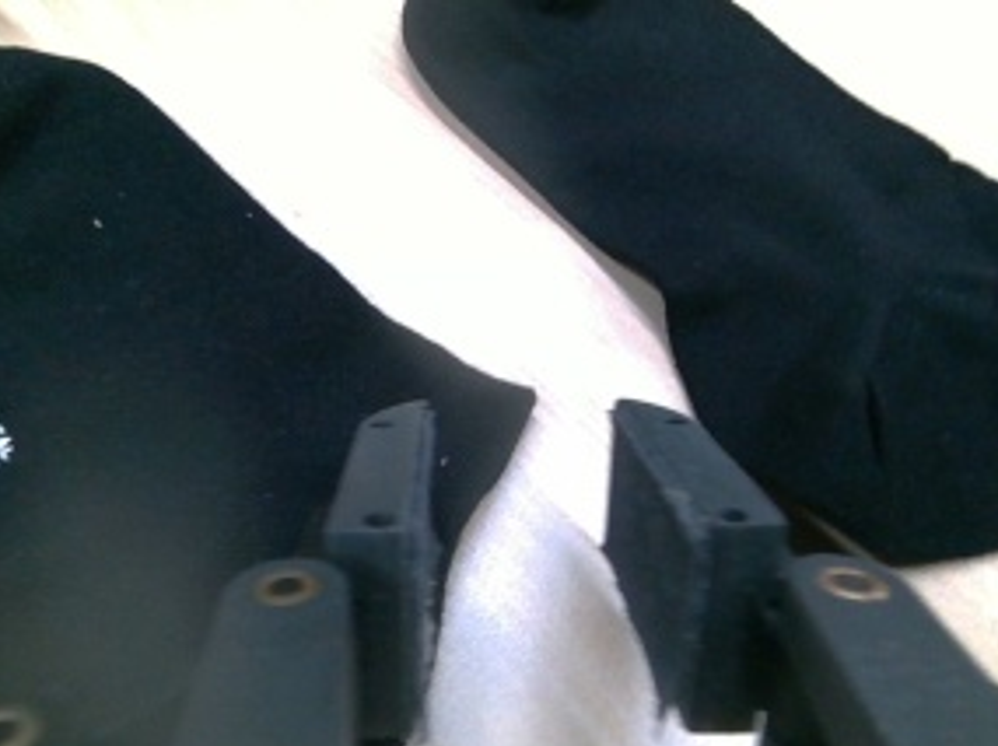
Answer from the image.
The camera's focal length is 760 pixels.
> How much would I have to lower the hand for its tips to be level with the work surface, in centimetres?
~1.9 centimetres
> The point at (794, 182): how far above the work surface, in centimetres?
~0.0 centimetres
